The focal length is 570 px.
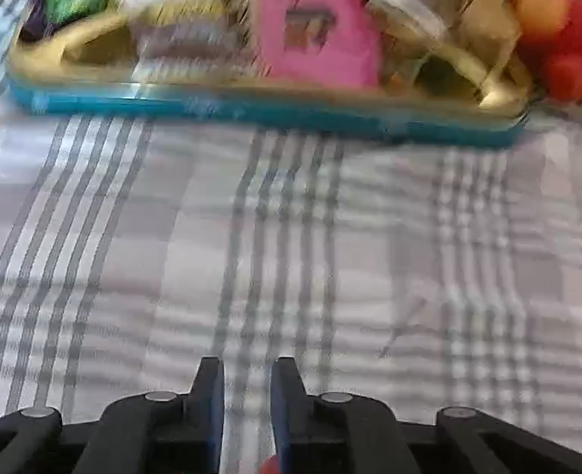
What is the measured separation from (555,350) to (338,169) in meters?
0.136

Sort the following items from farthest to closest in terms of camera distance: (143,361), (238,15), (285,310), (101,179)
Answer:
(238,15)
(101,179)
(285,310)
(143,361)

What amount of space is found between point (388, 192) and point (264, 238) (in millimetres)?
68

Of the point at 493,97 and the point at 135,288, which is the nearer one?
the point at 135,288

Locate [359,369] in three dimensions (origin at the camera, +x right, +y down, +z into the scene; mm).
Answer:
(27, 52, 218)

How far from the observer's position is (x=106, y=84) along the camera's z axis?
0.259 m

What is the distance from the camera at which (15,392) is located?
18.8cm

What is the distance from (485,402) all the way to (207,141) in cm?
17.8

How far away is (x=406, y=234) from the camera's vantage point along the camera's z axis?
0.263 m

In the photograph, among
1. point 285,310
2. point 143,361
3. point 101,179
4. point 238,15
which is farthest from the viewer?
point 238,15

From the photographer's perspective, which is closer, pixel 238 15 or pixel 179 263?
pixel 179 263

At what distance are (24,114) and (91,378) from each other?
0.499 ft

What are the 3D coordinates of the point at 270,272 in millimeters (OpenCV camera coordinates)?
(-8, 15, 239)

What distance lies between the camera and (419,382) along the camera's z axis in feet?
0.718

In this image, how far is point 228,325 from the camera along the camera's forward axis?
220 mm

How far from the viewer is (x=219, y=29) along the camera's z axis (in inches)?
10.61

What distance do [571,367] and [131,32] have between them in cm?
27.1

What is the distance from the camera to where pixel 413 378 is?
21.9 centimetres

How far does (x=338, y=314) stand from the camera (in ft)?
0.761

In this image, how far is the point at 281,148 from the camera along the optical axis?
0.281 meters

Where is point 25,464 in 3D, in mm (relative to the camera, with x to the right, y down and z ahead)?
(-40, 35, 75)

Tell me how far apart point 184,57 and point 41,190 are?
3.71 inches

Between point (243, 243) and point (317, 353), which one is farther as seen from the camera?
point (243, 243)
